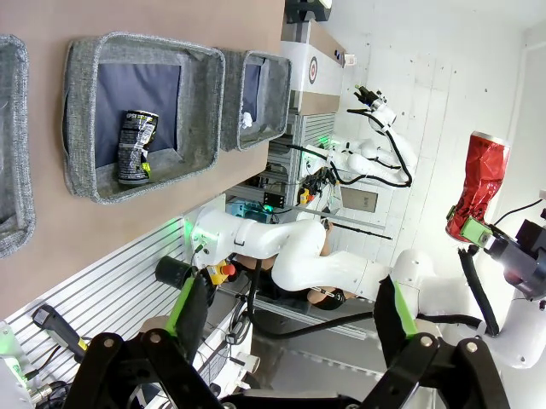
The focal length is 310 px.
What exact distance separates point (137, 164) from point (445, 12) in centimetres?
355.4

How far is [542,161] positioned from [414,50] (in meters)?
1.757

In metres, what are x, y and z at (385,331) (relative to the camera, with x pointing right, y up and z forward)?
(0.044, -0.049, 0.113)

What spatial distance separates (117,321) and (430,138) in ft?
10.972

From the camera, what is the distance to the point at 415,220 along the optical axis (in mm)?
3415

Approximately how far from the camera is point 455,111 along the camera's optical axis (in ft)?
9.349

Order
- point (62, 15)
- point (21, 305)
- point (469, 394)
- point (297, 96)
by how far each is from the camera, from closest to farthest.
point (469, 394) < point (62, 15) < point (21, 305) < point (297, 96)

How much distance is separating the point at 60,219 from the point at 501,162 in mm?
569

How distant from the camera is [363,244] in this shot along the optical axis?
372.9 cm

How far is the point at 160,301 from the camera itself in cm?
87.9

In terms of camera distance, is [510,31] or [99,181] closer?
[99,181]

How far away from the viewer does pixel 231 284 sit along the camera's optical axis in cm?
127.4

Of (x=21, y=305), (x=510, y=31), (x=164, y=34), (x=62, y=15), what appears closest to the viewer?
(x=62, y=15)

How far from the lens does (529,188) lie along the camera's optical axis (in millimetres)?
2151

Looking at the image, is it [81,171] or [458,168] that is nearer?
[81,171]

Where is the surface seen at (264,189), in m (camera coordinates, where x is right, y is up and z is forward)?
(-0.081, 0.136, 2.129)

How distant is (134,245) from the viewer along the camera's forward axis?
73.2 cm

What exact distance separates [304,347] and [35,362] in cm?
318.9

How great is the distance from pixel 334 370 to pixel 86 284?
320.5 cm

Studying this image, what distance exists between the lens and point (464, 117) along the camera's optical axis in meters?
2.824

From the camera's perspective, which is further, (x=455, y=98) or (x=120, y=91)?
(x=455, y=98)

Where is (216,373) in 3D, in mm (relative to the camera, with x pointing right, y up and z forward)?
(-242, -660, 1106)

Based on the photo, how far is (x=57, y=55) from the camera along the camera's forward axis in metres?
0.287
